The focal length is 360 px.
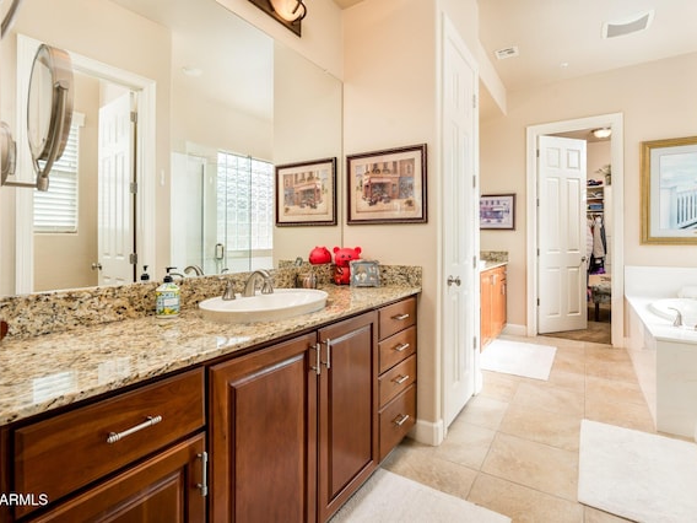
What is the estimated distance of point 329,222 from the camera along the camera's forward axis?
236cm

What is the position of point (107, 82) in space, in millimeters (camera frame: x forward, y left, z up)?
(1267, 831, 616)

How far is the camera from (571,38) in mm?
3192

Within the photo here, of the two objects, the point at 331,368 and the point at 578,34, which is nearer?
the point at 331,368

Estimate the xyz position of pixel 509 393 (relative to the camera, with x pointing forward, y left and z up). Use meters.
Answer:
(2.73, -1.22, -0.99)

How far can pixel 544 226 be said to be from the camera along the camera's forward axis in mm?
4242

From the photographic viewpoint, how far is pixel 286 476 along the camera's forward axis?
1.20 m

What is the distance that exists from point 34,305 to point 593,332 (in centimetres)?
518

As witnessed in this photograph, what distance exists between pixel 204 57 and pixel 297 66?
624 millimetres

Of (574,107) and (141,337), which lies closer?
(141,337)

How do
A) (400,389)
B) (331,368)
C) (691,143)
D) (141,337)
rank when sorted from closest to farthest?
(141,337), (331,368), (400,389), (691,143)

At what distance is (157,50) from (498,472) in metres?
2.44

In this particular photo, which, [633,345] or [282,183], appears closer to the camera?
[282,183]

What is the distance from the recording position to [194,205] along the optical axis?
5.23ft

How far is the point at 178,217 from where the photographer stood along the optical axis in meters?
1.53

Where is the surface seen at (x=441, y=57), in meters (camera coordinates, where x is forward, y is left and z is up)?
(2.07, -0.53, 1.17)

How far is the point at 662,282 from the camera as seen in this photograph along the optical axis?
3572 mm

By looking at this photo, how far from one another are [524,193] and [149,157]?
404 cm

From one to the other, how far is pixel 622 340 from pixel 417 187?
322 cm

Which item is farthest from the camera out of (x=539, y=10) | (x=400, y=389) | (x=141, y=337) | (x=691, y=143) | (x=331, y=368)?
(x=691, y=143)

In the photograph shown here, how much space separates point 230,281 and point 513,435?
1.85 meters

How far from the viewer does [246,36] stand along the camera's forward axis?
1.79 meters

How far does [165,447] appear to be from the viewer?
0.86 m
